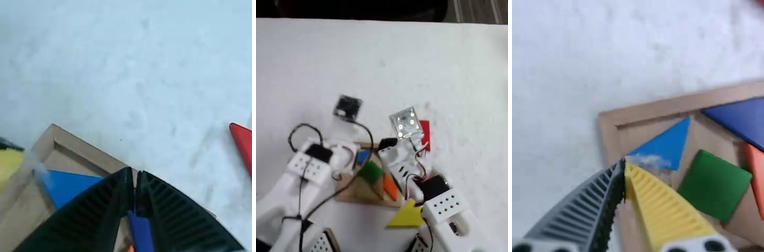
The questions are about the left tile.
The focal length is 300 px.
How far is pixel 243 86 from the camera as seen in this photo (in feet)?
0.703

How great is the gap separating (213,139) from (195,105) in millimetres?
29

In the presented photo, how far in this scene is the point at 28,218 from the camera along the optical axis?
192 mm

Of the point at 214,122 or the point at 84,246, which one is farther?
the point at 214,122

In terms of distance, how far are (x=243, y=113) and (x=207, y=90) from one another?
0.031 m

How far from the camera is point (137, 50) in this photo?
0.236 meters

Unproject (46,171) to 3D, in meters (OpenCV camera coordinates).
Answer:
(-0.051, 0.029, 0.199)

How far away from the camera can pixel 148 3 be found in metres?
0.255

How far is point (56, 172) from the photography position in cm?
19.5

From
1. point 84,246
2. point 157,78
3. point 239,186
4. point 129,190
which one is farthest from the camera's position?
point 157,78

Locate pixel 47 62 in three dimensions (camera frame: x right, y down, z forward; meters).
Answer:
(-0.060, -0.049, 0.240)

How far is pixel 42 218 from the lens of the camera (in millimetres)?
192

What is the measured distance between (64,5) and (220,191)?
0.655 feet

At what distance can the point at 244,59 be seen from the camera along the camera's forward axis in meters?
0.224

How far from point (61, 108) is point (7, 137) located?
0.136 feet

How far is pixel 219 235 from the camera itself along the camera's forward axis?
0.289 ft

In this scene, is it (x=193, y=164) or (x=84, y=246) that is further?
(x=193, y=164)

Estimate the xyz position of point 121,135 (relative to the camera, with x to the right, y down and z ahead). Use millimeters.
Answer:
(-3, 7, 208)

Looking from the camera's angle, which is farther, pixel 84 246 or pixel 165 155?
pixel 165 155

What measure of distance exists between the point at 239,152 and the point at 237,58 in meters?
0.077

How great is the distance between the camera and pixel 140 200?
4.87 inches

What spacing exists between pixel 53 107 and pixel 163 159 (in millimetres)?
89

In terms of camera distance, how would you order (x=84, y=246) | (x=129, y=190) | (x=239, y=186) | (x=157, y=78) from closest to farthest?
(x=84, y=246)
(x=129, y=190)
(x=239, y=186)
(x=157, y=78)
